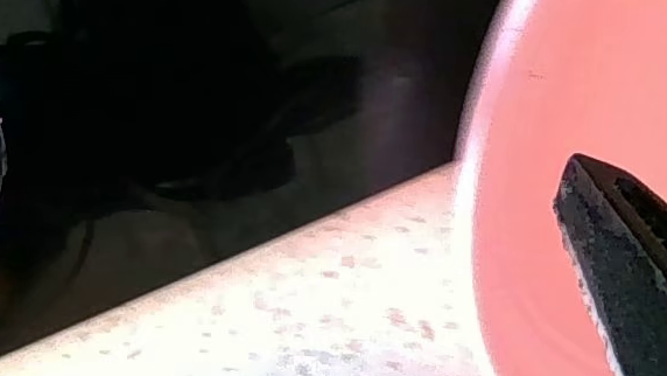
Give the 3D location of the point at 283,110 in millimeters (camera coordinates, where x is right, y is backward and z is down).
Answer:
(-11, -160, -16)

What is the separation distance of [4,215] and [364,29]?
8.3cm

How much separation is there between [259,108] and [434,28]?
4.0 cm

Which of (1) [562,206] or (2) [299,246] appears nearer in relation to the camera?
(1) [562,206]

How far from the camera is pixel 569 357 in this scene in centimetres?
18.4

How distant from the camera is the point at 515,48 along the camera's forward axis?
149mm

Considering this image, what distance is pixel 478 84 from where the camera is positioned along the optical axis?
0.171 metres

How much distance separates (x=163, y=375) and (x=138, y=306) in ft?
0.064

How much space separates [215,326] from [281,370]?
0.070 feet

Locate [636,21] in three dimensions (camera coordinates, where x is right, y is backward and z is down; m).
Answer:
(0.061, -0.166, -0.034)

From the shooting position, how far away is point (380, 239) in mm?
181

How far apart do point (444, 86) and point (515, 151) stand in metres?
0.021

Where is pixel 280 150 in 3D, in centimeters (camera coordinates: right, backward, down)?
(-1.2, -16.3, -0.8)

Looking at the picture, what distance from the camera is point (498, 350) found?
173 mm

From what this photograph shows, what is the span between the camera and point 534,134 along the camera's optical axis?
16.4cm

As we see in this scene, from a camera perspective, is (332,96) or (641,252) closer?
(641,252)

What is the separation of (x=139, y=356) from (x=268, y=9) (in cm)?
8.4

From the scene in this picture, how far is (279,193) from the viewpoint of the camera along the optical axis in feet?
0.546

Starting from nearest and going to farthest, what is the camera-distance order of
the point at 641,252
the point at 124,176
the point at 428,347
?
1. the point at 641,252
2. the point at 124,176
3. the point at 428,347

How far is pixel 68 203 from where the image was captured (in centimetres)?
15.2

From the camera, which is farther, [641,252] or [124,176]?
[124,176]

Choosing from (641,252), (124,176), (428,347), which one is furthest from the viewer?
(428,347)

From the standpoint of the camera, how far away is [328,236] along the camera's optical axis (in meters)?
0.177
